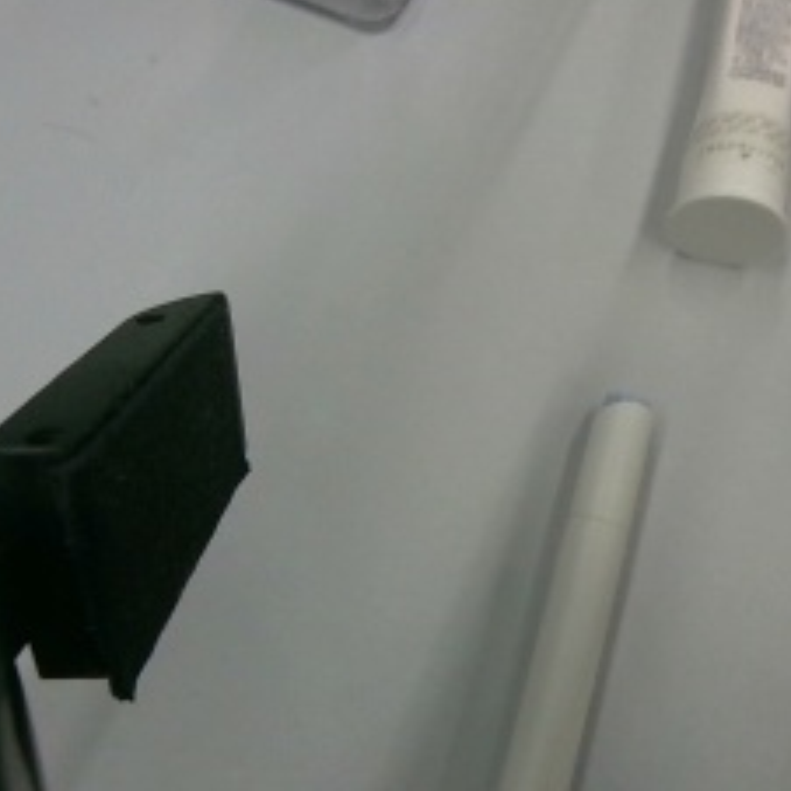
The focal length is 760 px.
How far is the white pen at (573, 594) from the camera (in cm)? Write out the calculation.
Real span: about 1.3 cm
Edge pixels: (551, 589), (615, 605)
Span in pixels = sqrt((615 - 551)^2 + (605 - 589)^2) = 66 px
Distance from the camera = focal length * real span / span in pixels = 760 * 1.3 / 66 = 15.0 cm
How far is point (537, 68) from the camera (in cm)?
20.8
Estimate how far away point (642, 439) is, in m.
0.160
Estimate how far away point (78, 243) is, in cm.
19.2
